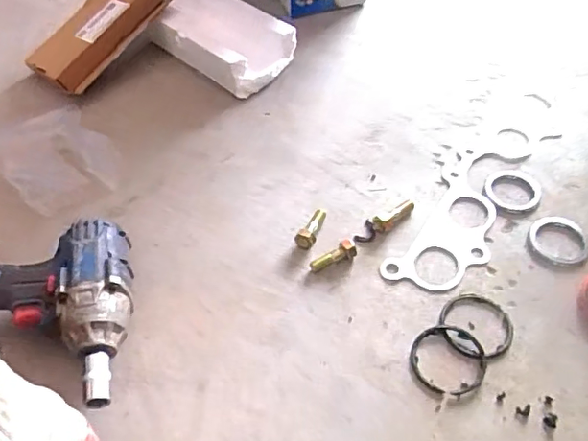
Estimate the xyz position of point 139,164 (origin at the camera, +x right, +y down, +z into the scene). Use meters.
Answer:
(-0.186, -0.068, 0.642)

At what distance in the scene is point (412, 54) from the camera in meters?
0.760

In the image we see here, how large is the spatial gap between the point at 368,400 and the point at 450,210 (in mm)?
223

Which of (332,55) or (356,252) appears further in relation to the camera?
(332,55)

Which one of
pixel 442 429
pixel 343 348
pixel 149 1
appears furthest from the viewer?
pixel 149 1

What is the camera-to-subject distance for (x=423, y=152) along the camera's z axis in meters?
0.621

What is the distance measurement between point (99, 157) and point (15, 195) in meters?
0.100

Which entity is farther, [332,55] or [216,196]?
[332,55]

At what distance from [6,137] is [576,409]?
678 mm

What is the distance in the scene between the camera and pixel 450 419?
0.428 meters

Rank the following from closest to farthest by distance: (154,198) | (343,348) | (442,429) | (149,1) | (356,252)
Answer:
(442,429), (343,348), (356,252), (154,198), (149,1)

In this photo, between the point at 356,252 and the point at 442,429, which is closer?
the point at 442,429

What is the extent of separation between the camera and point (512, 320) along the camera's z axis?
0.479 metres

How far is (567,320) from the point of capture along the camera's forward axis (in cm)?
47.6

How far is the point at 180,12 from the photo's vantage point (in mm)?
754

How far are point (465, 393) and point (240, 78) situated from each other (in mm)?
450

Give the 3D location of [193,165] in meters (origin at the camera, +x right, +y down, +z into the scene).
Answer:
(-0.119, -0.065, 0.630)

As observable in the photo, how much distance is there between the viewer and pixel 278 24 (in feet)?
2.307

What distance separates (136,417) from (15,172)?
0.340 m

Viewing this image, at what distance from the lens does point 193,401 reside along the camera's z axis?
0.445 meters

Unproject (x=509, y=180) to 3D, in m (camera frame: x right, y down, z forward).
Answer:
(0.232, -0.043, 0.583)

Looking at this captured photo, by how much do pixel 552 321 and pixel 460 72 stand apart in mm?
357

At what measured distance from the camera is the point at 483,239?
0.535m
